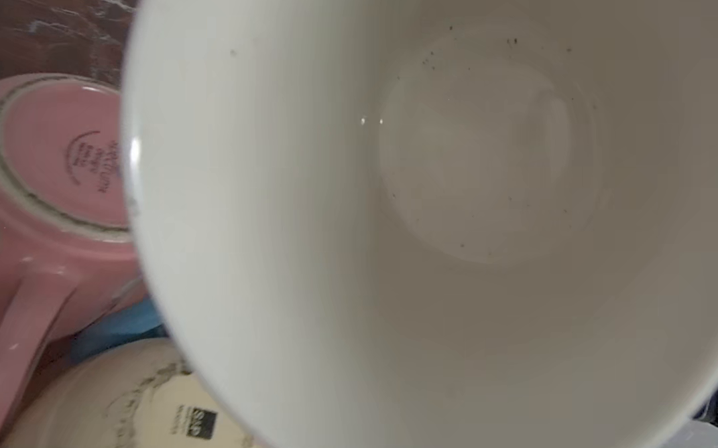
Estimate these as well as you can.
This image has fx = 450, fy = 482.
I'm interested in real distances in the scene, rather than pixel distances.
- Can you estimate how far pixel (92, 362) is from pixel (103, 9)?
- ~32.2 centimeters
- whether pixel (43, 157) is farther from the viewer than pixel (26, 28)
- No
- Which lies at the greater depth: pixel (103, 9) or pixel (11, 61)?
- Pixel (103, 9)
